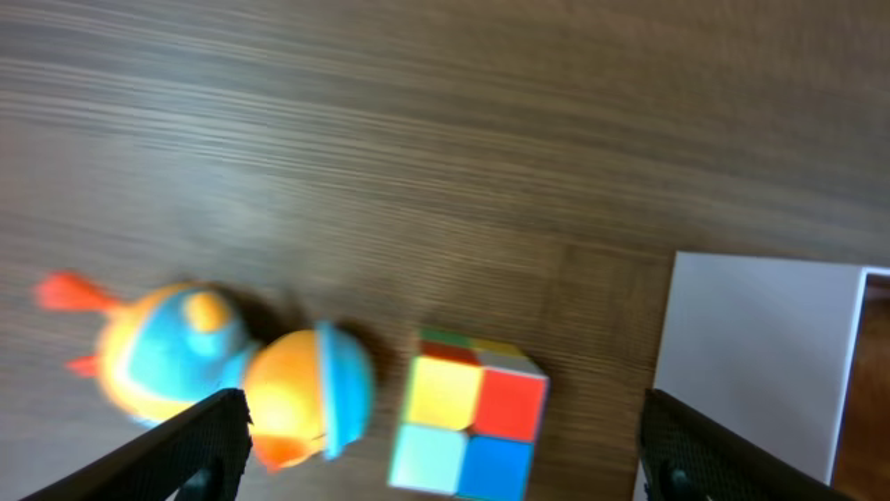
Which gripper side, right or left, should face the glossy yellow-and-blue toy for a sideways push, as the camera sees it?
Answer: left
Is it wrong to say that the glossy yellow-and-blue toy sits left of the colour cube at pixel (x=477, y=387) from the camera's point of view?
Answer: no
